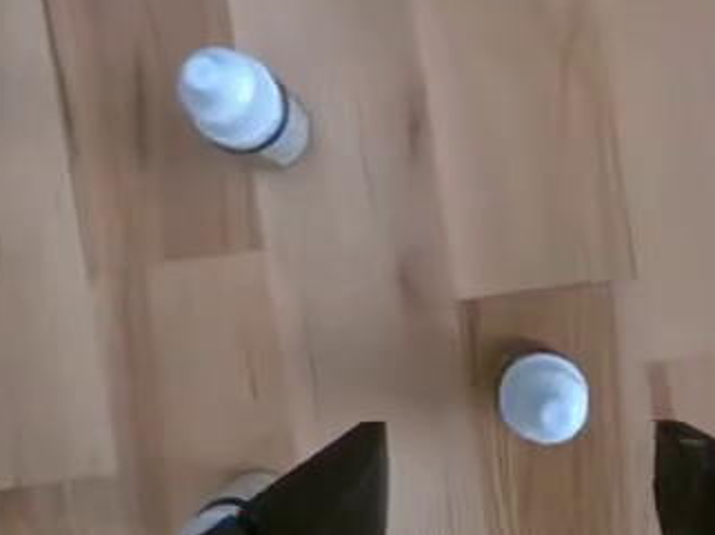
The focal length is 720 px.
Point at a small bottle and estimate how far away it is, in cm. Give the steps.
Position in the image: (249, 114)
Edges: (211, 139), (274, 77)
Size in the image = sqrt((274 - 211)**2 + (139 - 77)**2) = 88 px
True size ~ 1.7 cm
Distance = focal length * true size / size in the image = 720 * 1.7 / 88 = 13.9 cm
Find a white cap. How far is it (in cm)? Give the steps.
Position in the image: (545, 400)
Edges: (500, 399), (587, 399)
Size in the image = 587 - 500 = 87 px
True size ~ 1.7 cm
Distance = focal length * true size / size in the image = 720 * 1.7 / 87 = 14.1 cm
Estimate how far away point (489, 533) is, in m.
0.178
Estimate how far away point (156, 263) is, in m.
0.174
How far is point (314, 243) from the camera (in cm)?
17.4
